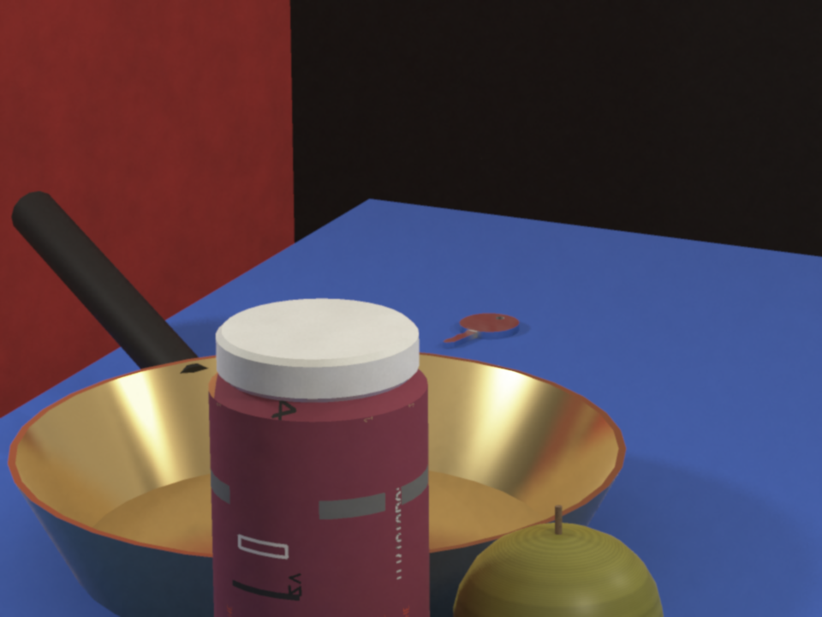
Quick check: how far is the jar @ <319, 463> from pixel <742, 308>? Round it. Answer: 2 feet.
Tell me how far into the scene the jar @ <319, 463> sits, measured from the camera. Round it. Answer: 4 feet.
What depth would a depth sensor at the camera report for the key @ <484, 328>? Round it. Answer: 6 feet.
